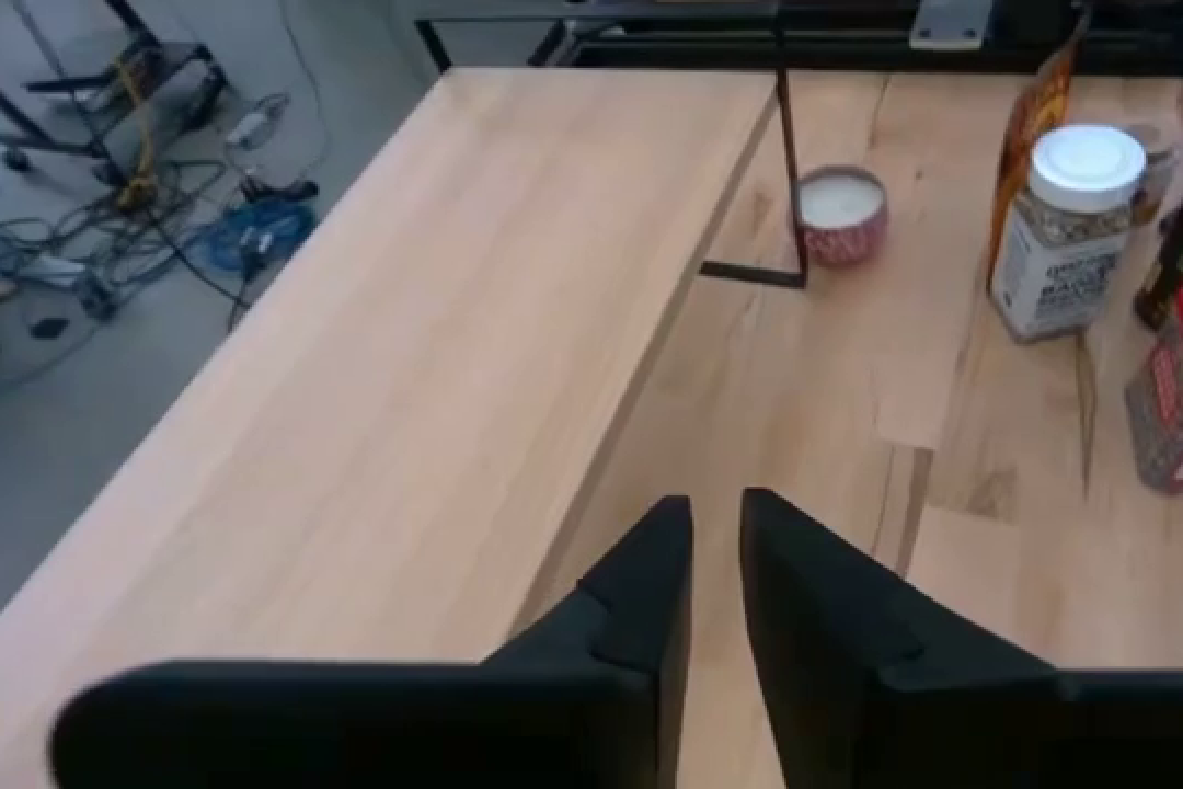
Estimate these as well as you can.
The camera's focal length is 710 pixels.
To move the white-lidded jar off the picture by the shortest route, should it be slid right or left? -> right
Would a gripper starting at the left edge of the image have less or more risk of hitting the white-lidded jar than one at the right edge? -> less
